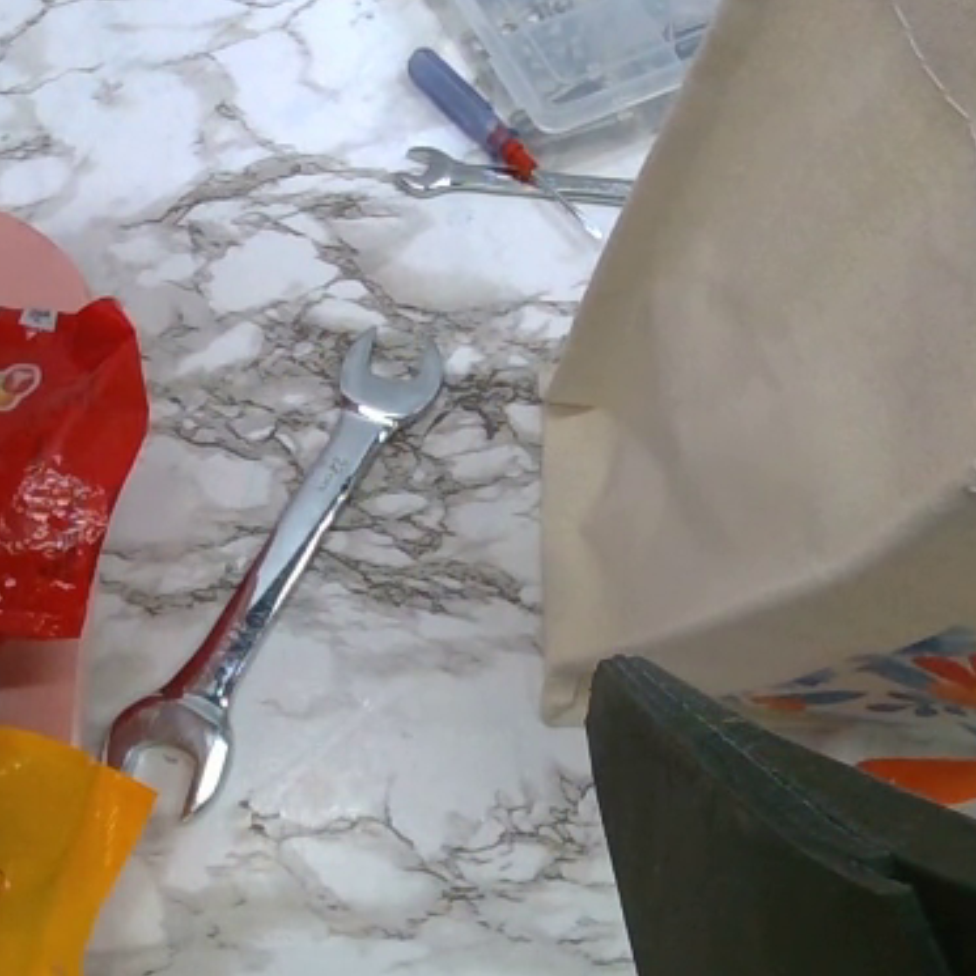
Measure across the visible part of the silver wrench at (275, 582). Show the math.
Actual span ≈ 18.0 cm
Opposite edges: (171, 748), (404, 378)
Span in the image = sqrt((404 - 171)^2 + (748 - 378)^2) = 437 px
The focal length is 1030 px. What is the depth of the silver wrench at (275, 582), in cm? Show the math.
Distance = focal length * actual span / span in the image = 1030 * 18.0 / 437 = 42.4 cm
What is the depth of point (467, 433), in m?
0.43
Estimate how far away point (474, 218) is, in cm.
46.5
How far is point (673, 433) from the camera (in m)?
0.31
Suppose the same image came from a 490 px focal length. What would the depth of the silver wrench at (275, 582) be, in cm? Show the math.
Distance = focal length * actual span / span in the image = 490 * 18.0 / 437 = 20.2 cm
